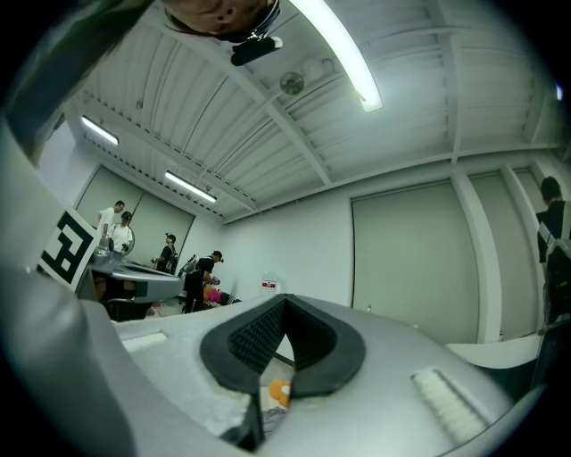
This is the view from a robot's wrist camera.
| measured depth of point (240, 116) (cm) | 135.4 |
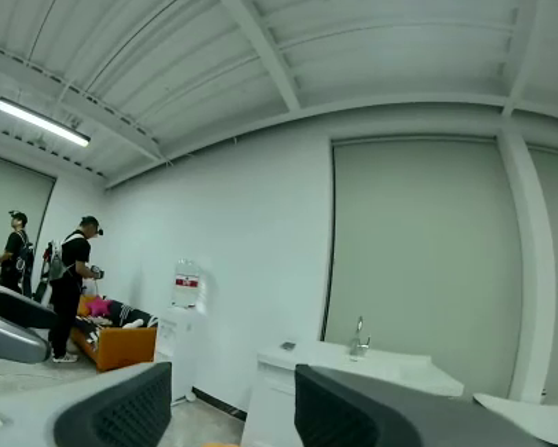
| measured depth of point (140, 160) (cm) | 269.2 |
